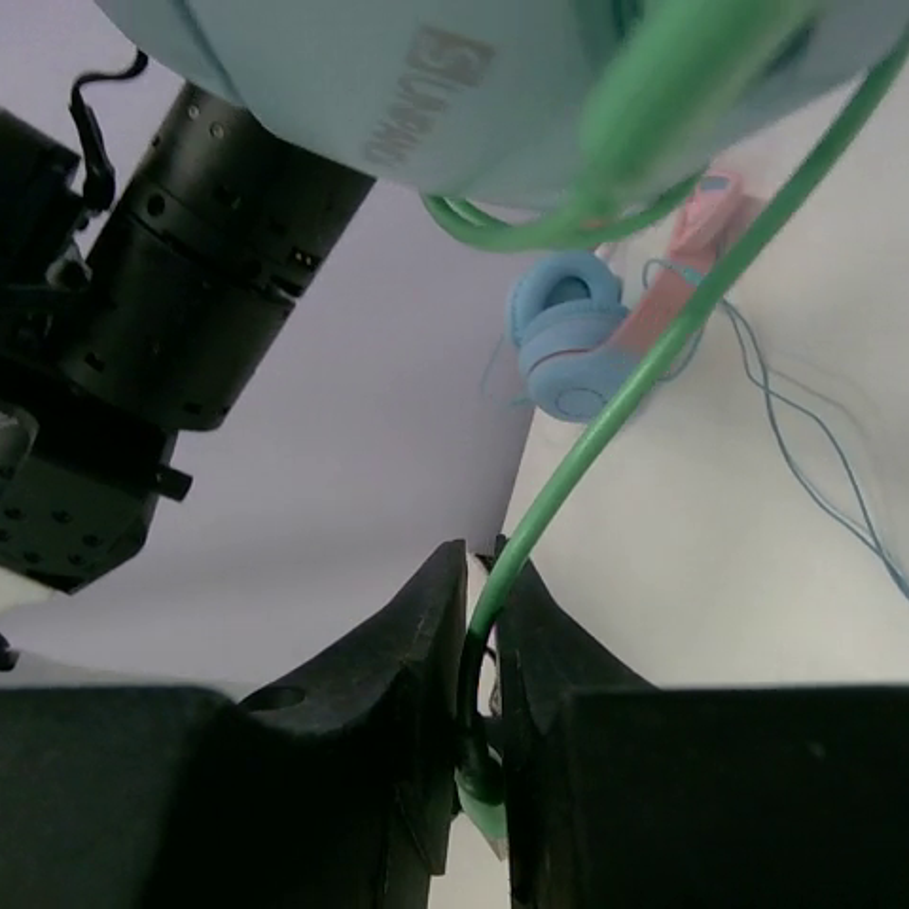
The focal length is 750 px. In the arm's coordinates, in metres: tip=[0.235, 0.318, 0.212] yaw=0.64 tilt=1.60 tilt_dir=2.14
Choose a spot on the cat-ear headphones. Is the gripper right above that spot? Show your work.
Cat-ear headphones: at (572, 332)
Where the gripper would land: right of the picture
Offset right in the picture ~ -0.125 m
Offset up in the picture ~ 0.285 m
Picture right, in the arm's axes = (cos(yaw), sin(yaw)) = (cos(0.64), sin(0.64)) = (0.802, 0.597)
Picture up, in the arm's axes = (-sin(yaw), cos(yaw)) = (-0.597, 0.802)
Move = offset right * picture right + offset up * picture up = -0.125 * (0.802, 0.597) + 0.285 * (-0.597, 0.802) = (-0.270, 0.154) m
New position = tip + move = (0.235, 0.318) + (-0.270, 0.154) = (-0.035, 0.472) m
Length of the move = sqrt((-0.270)**2 + 0.154**2) = 0.311 m
Lined up (within 0.02 m)? 0.311 >= 0.02, so no
